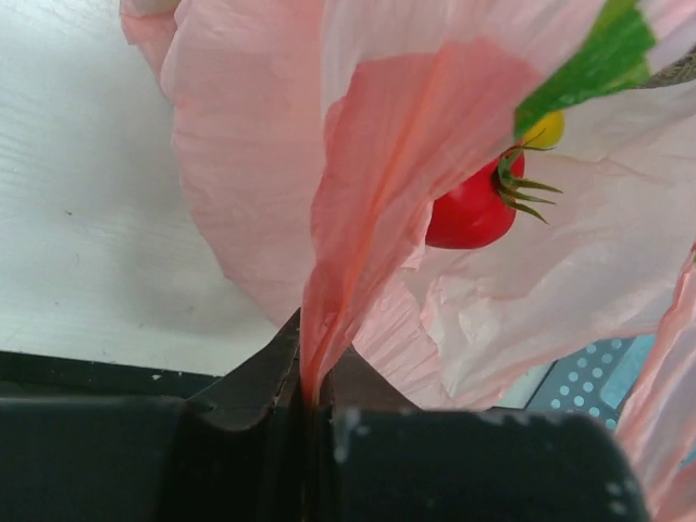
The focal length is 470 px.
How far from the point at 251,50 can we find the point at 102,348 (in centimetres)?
15.5

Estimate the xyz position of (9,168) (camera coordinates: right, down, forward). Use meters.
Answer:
(-0.132, -0.036, 0.178)

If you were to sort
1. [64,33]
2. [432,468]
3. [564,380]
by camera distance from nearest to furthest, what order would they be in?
[432,468] < [64,33] < [564,380]

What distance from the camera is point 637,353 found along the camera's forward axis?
1.275ft

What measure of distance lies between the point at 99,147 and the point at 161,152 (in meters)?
0.03

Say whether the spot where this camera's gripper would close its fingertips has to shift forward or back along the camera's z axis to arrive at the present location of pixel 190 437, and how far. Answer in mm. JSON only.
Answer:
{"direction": "back", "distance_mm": 111}

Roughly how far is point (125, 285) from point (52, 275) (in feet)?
0.10

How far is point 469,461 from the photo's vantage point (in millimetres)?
30

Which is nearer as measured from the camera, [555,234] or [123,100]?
[123,100]

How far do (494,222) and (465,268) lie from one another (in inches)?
1.89

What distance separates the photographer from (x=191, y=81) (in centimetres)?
18.9

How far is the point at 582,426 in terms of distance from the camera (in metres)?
0.03

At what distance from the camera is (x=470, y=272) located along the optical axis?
0.27 meters

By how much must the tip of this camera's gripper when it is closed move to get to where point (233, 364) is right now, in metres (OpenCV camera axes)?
(-0.056, 0.041, 0.118)

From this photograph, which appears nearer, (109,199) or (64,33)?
(64,33)

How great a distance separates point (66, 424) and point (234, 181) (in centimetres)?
19.1

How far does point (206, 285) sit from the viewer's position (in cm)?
23.8

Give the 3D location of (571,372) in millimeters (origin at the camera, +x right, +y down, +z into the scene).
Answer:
(201, 100, 426)

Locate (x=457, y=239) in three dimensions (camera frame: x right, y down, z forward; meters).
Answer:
(0.052, -0.010, 0.225)

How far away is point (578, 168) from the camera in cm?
25.4

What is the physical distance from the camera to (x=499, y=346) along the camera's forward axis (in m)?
0.27

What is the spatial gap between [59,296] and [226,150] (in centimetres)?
9.9

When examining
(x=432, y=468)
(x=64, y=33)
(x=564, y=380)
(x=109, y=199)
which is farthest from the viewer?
(x=564, y=380)

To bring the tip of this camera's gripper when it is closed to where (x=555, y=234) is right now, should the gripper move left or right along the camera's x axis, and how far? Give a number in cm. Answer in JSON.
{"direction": "right", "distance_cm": 12.3}

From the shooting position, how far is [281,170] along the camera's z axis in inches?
8.46

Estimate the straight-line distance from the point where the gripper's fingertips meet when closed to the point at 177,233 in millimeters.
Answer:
106

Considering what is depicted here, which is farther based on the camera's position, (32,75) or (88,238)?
(88,238)
